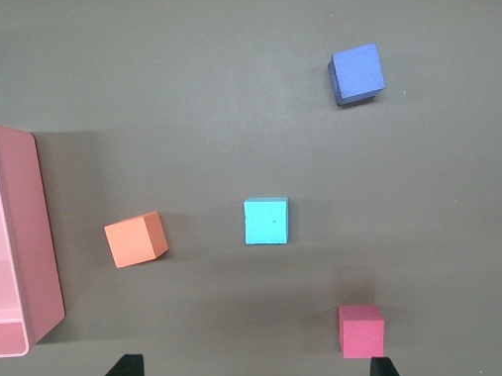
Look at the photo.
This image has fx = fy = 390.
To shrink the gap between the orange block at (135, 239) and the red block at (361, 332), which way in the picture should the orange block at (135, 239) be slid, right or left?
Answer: right
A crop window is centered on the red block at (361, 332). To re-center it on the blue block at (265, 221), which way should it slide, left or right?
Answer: left
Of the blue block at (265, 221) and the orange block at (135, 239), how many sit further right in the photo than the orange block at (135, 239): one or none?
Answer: one
